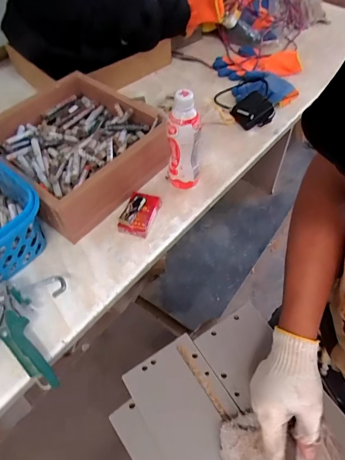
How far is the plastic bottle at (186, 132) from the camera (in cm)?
63.9
